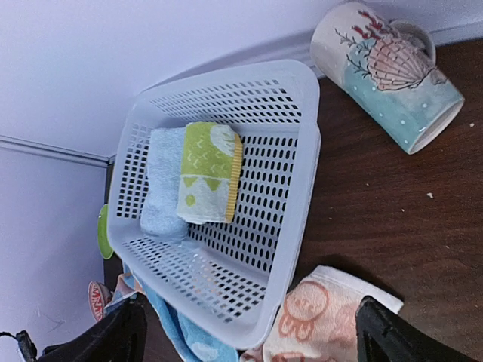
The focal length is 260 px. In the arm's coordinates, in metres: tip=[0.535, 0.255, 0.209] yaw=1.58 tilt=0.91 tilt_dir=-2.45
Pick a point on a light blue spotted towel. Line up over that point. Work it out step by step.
Light blue spotted towel: pixel (195, 346)
Going straight down, the gripper lands at: (366, 264)
Offset right in the image ≈ -0.255 m
Offset up in the image ≈ -0.143 m
Image right, in the arm's axes = (cos(yaw), sin(yaw)) = (cos(1.58), sin(1.58)) = (-0.009, 1.000)
Image up, in the arm's axes = (-sin(yaw), cos(yaw)) = (-1.000, -0.009)
Move = offset right × image right + offset up × image up = -0.255 × (-0.009, 1.000) + (-0.143) × (-1.000, -0.009) = (0.145, -0.254) m
Target = tip + move = (0.535, 0.255) + (0.145, -0.254) = (0.680, 0.001) m
Length of the move = √(0.145² + (-0.254)²) = 0.292 m
Lined up before moving (within 0.02 m)? 0.292 ≥ 0.02, so no
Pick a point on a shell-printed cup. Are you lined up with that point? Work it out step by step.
Shell-printed cup: pixel (364, 56)
Going straight down, the gripper lands at: (366, 264)
Offset right in the image ≈ 0.048 m
Offset up in the image ≈ 0.173 m
Image right, in the arm's axes = (cos(yaw), sin(yaw)) = (cos(1.58), sin(1.58)) = (-0.009, 1.000)
Image up, in the arm's axes = (-sin(yaw), cos(yaw)) = (-1.000, -0.009)
Move = offset right × image right + offset up × image up = 0.048 × (-0.009, 1.000) + 0.173 × (-1.000, -0.009) = (-0.173, 0.046) m
Target = tip + move = (0.535, 0.255) + (-0.173, 0.046) = (0.362, 0.301) m
Length of the move = √((-0.173)² + 0.046²) = 0.179 m
Lined up (within 0.02 m)? 0.179 ≥ 0.02, so no
